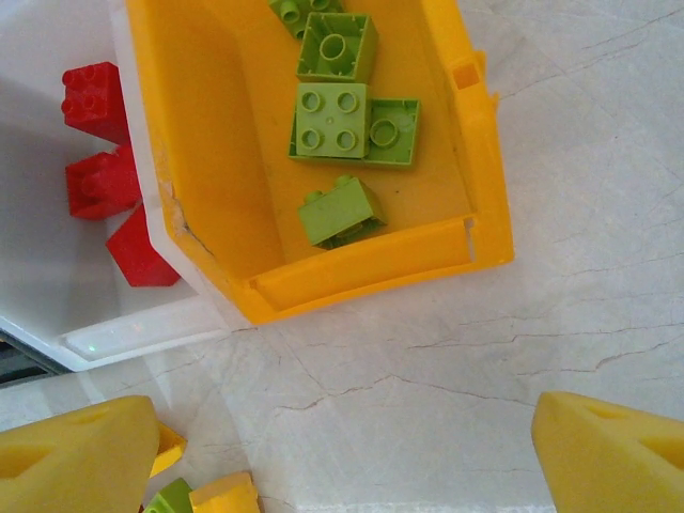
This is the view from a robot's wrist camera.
**What side-to-side motion aligns the claw with the orange-yellow bin at (363, 273)?**
0.9 centimeters right.

**How far into the scene is the orange-yellow bin at (363, 273), counting from the camera?
Options: 4.5 centimeters | 8.9 centimeters | 34.3 centimeters | 17.4 centimeters**
17.4 centimeters

